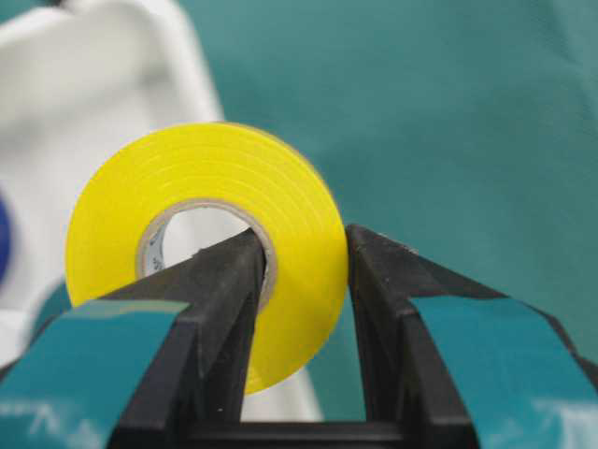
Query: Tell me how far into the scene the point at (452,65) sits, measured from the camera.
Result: Measured from the camera, the point at (452,65) is 240 millimetres away.
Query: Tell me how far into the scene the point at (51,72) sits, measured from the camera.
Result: Measured from the camera, the point at (51,72) is 254 millimetres away.
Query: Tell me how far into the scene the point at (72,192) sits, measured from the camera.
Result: Measured from the camera, the point at (72,192) is 278 millimetres away.
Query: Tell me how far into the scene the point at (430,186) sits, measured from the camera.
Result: Measured from the camera, the point at (430,186) is 240 millimetres away.
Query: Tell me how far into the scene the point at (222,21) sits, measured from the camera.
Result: Measured from the camera, the point at (222,21) is 264 millimetres away.
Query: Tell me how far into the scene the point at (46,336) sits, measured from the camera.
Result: Measured from the camera, the point at (46,336) is 84 millimetres away.
